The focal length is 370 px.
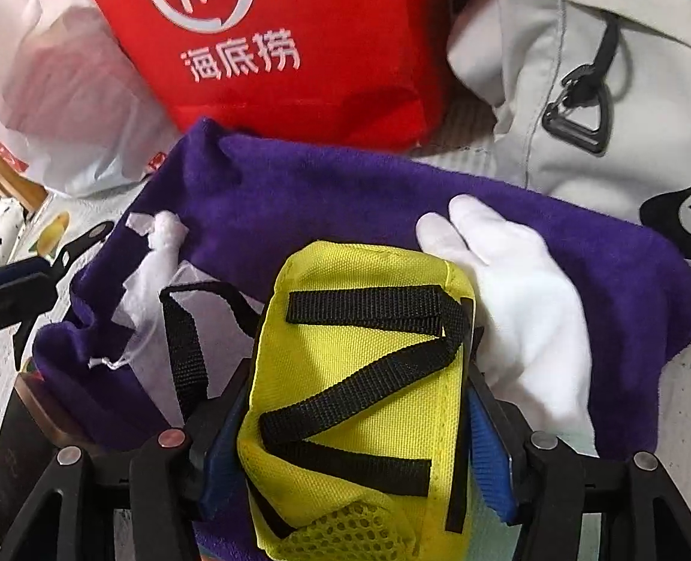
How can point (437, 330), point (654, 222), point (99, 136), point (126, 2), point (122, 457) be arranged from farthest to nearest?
point (99, 136)
point (126, 2)
point (654, 222)
point (437, 330)
point (122, 457)

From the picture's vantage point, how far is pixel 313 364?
0.11 meters

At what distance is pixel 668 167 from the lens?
0.349ft

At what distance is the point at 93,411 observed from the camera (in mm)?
165

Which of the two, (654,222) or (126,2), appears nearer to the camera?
(654,222)

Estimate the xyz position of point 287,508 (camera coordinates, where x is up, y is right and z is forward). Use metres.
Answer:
(-0.057, -0.015, 0.078)

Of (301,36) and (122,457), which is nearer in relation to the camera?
(122,457)

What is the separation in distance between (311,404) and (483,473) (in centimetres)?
4.8

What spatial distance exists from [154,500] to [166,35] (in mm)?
263

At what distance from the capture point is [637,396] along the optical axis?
11.2 centimetres

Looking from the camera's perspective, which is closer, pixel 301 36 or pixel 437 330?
pixel 437 330

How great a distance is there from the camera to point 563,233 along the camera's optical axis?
157mm

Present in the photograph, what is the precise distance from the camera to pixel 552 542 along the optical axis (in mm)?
43

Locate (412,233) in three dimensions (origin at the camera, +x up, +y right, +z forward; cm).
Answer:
(2.6, 3.7, 20.1)

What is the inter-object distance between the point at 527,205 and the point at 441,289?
88 mm

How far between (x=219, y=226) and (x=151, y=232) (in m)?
0.05

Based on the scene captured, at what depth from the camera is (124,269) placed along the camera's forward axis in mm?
231

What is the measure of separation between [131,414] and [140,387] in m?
0.02

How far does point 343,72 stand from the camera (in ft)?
0.61

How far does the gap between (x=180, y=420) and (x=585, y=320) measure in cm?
21.3

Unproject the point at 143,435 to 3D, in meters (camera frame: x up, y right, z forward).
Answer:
(-0.088, -0.114, 0.173)

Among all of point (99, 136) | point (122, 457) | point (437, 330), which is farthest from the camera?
point (99, 136)

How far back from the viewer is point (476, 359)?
0.12 metres
